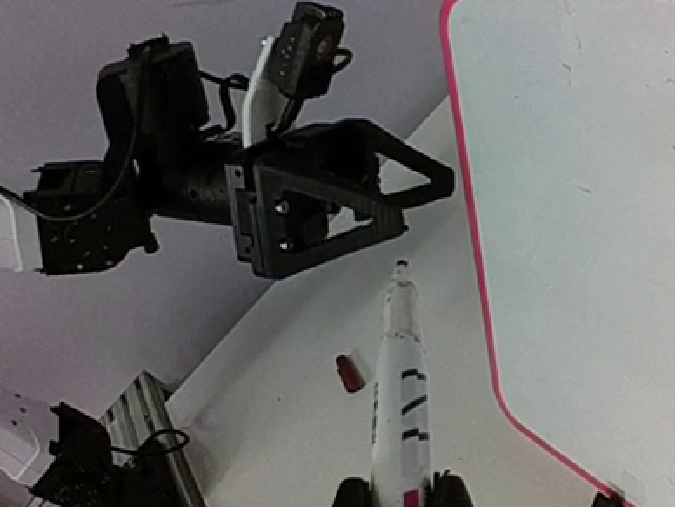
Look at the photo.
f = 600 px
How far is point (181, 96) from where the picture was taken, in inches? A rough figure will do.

Depth: 14 in.

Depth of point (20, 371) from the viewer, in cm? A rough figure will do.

It's 63 cm away.

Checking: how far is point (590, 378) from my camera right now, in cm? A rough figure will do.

Somewhere near 27 cm.

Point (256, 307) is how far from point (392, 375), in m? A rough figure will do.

Estimated: 0.59 m.

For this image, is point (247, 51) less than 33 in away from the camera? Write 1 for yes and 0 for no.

1

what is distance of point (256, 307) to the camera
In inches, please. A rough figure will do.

I'd estimate 27 in.

